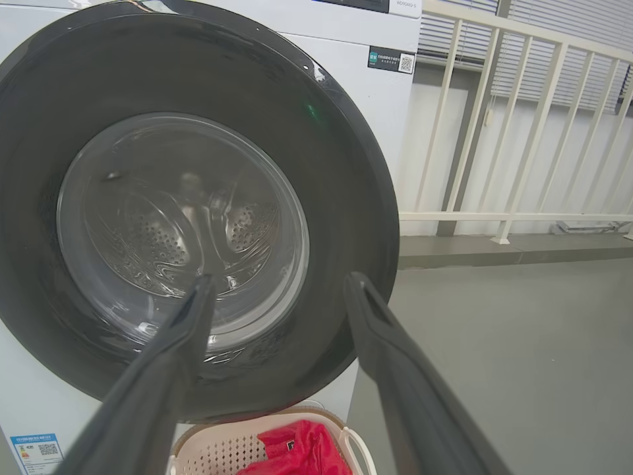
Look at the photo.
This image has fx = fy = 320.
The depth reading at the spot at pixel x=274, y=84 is 12.3 in.
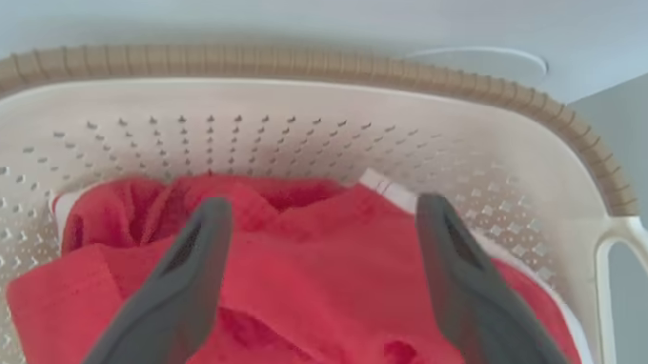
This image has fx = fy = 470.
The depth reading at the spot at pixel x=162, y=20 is 7.1 in.
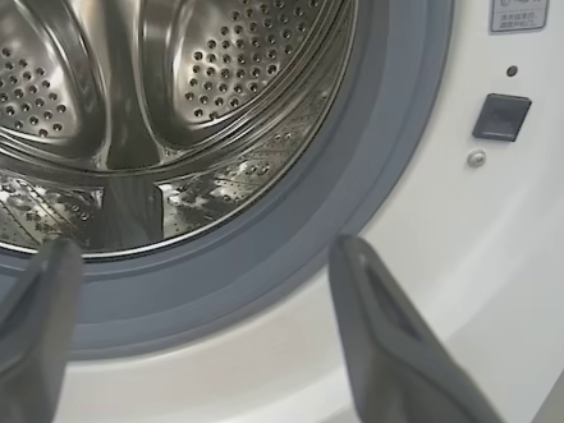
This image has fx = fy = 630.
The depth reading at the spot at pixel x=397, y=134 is 11.9 in.
